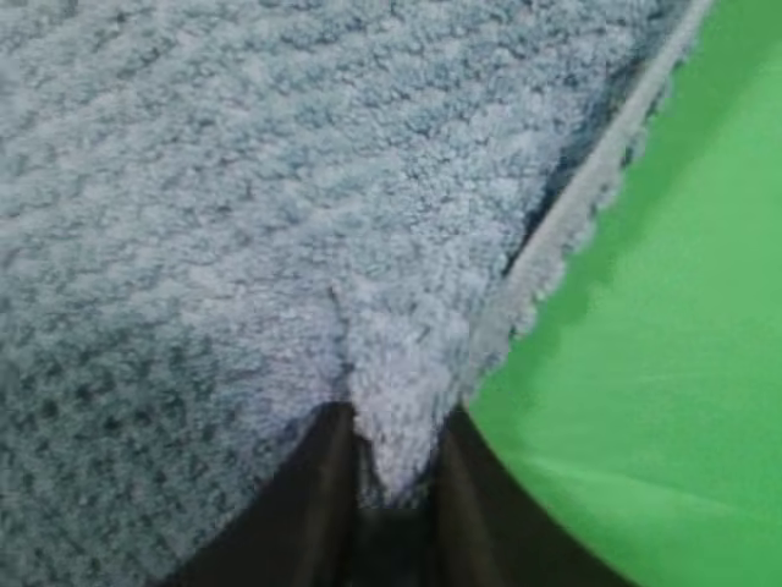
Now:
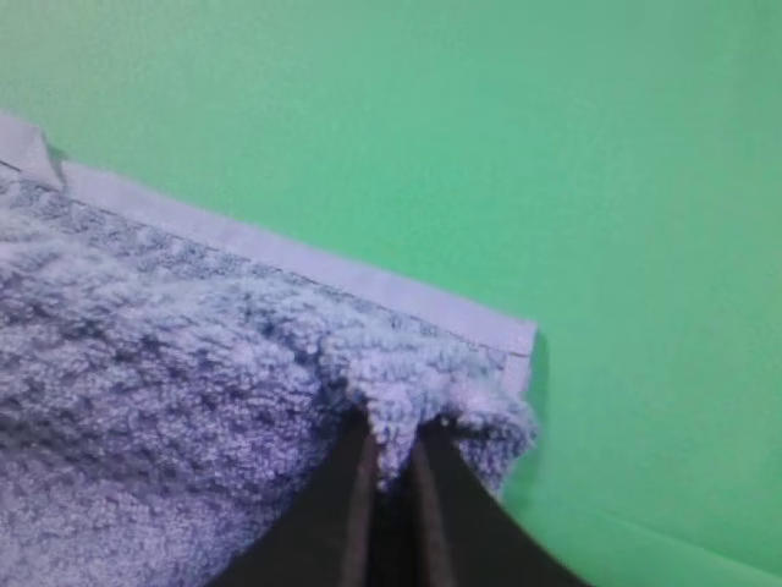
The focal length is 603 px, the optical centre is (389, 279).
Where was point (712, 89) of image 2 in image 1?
out of view
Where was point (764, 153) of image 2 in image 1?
out of view
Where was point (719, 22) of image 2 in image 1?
out of view
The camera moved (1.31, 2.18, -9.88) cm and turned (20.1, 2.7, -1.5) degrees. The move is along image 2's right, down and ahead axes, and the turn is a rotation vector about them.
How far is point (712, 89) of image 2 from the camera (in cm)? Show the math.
Same point in image 1: out of view, so can't triangulate
Depth ≈ 22.5 cm
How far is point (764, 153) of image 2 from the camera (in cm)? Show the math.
Same point in image 1: out of view, so can't triangulate
Depth ≈ 22.0 cm
